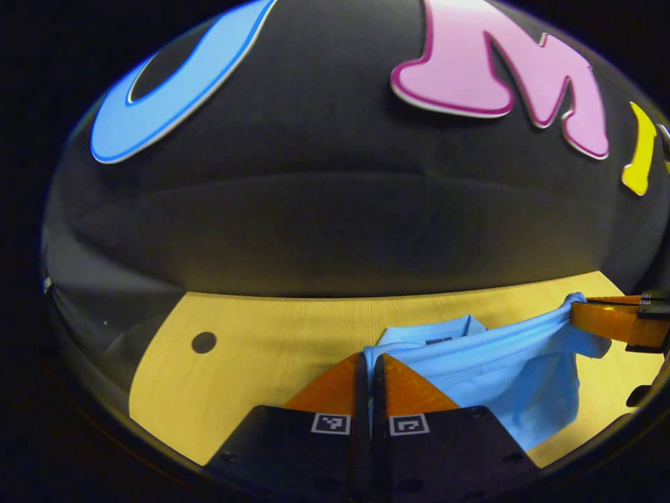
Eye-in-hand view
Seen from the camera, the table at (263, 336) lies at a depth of 304mm.
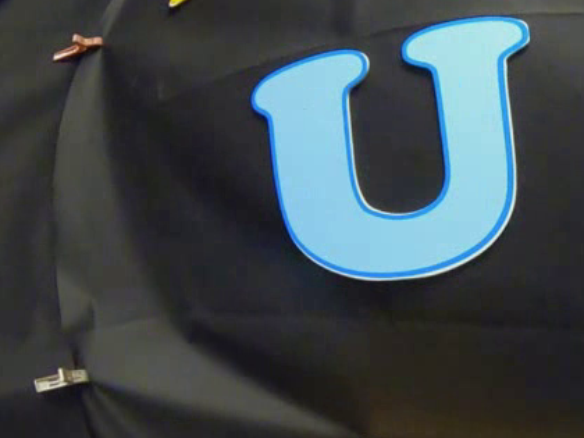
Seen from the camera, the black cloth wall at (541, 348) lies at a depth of 396mm.
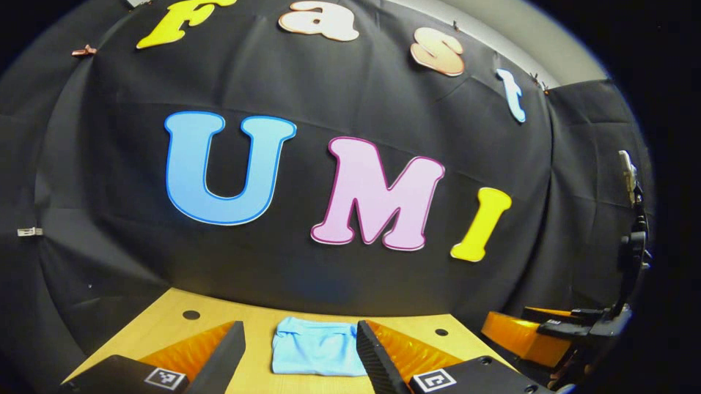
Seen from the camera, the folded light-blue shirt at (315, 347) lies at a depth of 488mm.
